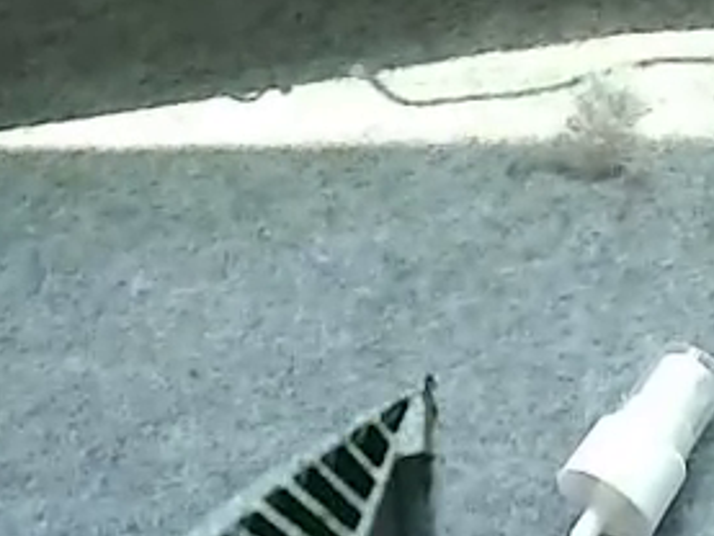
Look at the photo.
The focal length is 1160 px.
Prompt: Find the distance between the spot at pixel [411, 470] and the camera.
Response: 12 centimeters

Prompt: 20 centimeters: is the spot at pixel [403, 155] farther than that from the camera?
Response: yes

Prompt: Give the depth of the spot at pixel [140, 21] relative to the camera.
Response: 44 centimeters

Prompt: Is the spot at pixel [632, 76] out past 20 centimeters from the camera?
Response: yes

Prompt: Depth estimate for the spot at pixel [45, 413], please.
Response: 32 centimeters

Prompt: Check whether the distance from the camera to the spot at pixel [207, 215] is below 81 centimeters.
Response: yes

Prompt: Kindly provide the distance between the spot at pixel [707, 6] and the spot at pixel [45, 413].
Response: 23 centimeters

